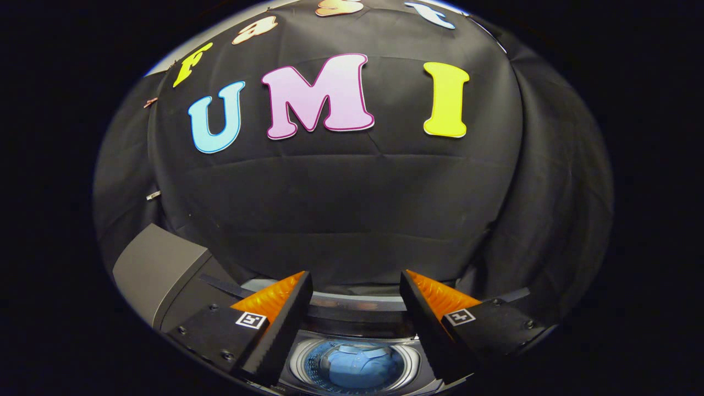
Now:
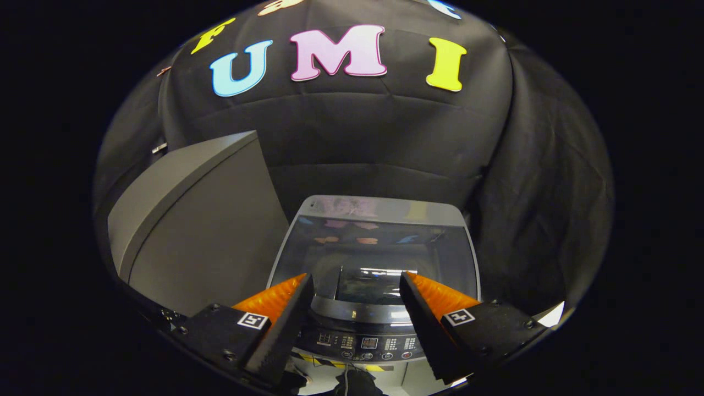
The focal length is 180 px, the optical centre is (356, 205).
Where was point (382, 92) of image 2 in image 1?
[371, 152]
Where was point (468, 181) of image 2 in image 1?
[474, 238]
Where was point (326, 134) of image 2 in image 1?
[314, 203]
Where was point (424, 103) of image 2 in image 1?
[422, 159]
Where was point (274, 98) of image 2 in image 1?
[256, 161]
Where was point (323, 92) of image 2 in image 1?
[304, 154]
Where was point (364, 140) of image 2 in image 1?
[355, 209]
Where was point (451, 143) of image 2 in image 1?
[454, 202]
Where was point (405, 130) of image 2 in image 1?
[400, 195]
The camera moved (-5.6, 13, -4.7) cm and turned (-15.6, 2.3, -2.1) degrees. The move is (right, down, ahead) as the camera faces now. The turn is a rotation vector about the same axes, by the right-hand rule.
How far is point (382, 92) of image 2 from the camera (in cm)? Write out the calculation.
In image 1: (371, 152)
Lens distortion: too large to triangulate
Estimated depth ~ 49.8 cm
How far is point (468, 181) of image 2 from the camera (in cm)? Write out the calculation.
In image 1: (474, 238)
Lens distortion: too large to triangulate
Estimated depth ~ 73.4 cm
